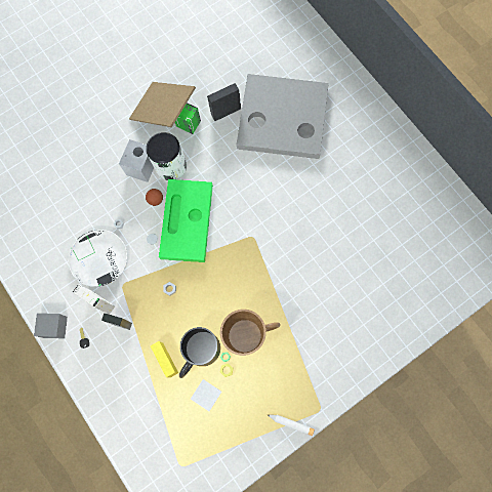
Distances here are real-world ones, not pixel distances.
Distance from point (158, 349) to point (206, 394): 0.141 metres
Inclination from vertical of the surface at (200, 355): 90°
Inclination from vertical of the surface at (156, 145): 90°
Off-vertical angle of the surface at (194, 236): 90°
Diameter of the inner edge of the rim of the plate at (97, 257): 0.128 metres
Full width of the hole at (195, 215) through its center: 0.032 metres
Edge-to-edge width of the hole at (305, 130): 0.040 metres
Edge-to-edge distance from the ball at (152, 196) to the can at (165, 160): 0.032 metres
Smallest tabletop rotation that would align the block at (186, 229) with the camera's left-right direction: 85°
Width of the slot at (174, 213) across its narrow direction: 0.023 metres
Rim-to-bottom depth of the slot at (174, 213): 0.015 metres
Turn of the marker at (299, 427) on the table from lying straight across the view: 21°
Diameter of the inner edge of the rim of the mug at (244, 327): 0.085 metres
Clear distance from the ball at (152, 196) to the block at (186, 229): 0.008 metres
